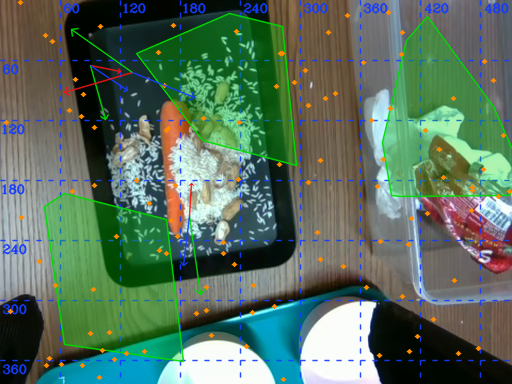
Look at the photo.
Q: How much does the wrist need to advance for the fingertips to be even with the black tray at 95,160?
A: It's 0.263 m.
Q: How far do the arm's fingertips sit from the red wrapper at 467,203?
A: Around 0.313 m, I'd say.
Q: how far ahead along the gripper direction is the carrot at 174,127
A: 0.253 m.
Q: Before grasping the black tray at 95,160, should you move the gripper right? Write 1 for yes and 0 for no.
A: 0
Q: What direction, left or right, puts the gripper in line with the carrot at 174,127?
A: The answer is left.
